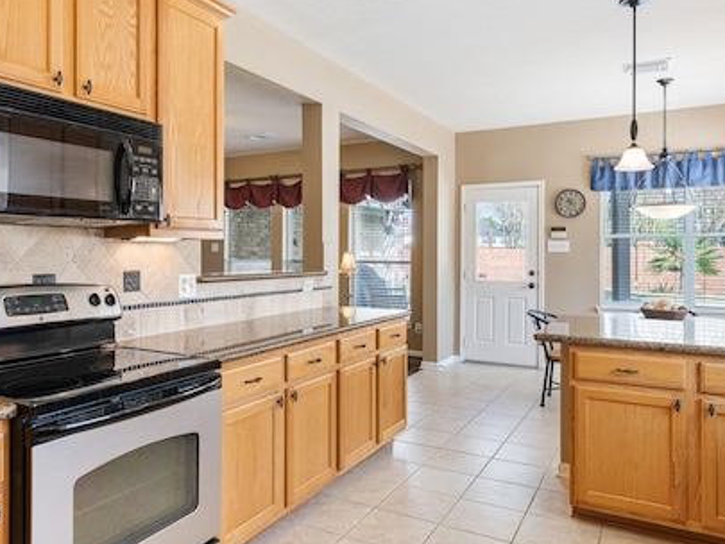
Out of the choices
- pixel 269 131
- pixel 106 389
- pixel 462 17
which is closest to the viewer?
pixel 106 389

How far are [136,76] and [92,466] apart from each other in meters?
1.41

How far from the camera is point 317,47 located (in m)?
3.81

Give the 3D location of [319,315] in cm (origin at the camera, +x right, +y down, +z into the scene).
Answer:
(-26, 26, 345)

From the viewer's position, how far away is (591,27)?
3613mm

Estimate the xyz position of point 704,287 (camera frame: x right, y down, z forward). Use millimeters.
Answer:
(3189, 135, 5731)

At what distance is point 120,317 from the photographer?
2355 mm

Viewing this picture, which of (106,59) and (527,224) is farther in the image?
(527,224)

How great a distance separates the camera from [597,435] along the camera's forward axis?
2770 mm

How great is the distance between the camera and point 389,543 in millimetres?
2596

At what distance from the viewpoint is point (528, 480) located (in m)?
3.34

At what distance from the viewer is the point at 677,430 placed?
8.59ft

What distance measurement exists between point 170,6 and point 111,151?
28.4 inches

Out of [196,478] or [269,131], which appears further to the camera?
[269,131]

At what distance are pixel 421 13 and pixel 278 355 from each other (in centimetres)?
214

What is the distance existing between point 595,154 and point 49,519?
5818 mm

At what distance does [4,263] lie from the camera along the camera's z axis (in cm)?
200

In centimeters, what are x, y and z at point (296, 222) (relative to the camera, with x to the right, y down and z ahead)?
(-87, -64, 749)

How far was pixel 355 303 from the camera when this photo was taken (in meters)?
7.22

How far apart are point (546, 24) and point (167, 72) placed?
7.78 ft

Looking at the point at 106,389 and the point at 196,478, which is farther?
the point at 196,478

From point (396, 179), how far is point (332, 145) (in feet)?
8.48

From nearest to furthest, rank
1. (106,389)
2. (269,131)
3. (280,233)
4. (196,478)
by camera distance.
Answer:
(106,389) → (196,478) → (269,131) → (280,233)
